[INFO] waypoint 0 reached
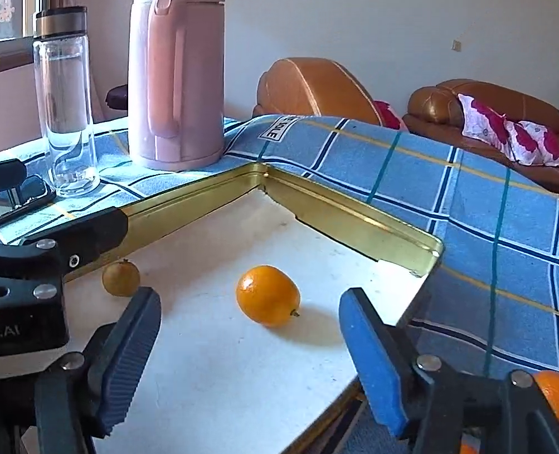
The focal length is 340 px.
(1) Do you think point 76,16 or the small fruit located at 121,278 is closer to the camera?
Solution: small fruit located at 121,278
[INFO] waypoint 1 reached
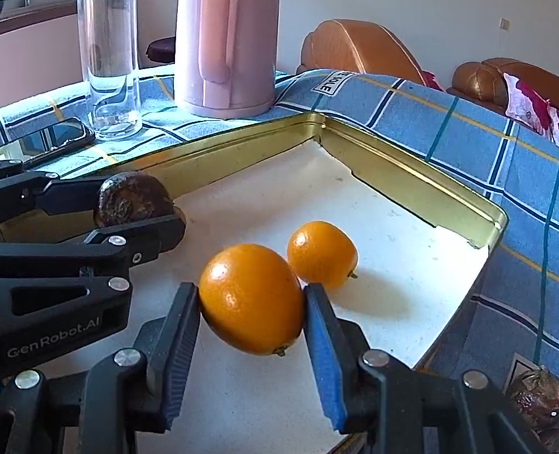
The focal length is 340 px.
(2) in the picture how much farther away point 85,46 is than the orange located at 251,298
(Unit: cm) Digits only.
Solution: 17.1
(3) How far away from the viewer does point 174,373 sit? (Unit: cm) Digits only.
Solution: 7.7
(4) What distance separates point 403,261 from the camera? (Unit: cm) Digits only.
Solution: 22.5
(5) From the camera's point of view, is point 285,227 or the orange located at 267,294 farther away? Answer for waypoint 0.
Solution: point 285,227
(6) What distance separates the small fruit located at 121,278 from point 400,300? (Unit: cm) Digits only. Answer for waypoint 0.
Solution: 20.2
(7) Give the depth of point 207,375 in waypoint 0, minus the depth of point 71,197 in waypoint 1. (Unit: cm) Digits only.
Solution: 2.5
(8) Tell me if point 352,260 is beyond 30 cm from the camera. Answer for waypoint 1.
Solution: No.
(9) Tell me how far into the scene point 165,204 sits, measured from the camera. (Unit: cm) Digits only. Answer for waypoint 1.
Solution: 17.0
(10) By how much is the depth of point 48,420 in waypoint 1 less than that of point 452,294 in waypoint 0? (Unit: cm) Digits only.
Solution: 20.4
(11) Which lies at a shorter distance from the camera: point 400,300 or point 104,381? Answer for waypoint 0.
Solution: point 104,381
